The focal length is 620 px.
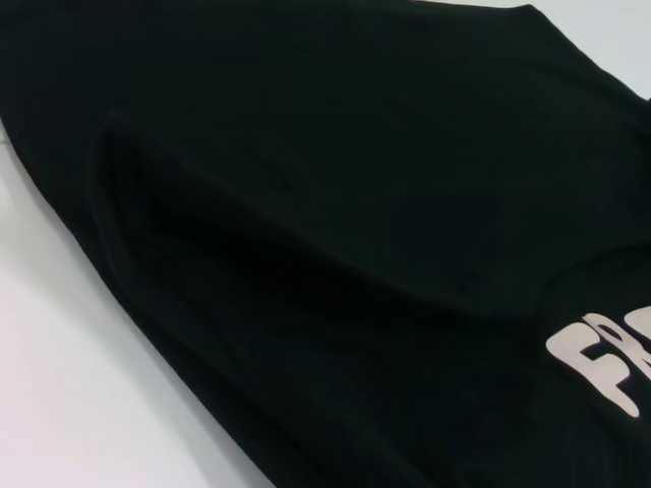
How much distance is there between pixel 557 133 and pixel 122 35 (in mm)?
306

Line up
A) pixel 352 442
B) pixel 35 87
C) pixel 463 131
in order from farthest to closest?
1. pixel 463 131
2. pixel 35 87
3. pixel 352 442

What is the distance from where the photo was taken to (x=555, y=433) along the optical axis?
259mm

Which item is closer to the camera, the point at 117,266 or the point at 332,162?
the point at 117,266

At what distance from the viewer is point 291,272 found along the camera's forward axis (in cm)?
28.2

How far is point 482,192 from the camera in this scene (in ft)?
1.227

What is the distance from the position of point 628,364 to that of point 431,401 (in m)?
0.113

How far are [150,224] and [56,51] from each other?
0.141 m

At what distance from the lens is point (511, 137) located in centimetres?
43.3

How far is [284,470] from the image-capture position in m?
0.223

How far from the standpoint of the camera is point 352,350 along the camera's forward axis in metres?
0.268

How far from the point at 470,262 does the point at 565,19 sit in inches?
17.95

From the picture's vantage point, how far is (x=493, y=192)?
377 millimetres

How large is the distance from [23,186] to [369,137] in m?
0.198

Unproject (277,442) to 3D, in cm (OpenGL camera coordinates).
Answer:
(-1.5, -7.1, -22.7)

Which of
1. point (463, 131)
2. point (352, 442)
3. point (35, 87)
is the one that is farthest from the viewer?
point (463, 131)

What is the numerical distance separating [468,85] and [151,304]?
318mm

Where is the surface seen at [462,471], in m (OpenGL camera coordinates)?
(0.054, -0.084, -0.234)

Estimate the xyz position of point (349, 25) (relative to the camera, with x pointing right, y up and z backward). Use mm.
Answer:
(24, 171, -478)

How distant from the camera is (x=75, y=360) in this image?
0.233 m

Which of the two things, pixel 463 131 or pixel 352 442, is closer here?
pixel 352 442

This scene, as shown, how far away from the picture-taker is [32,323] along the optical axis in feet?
0.783
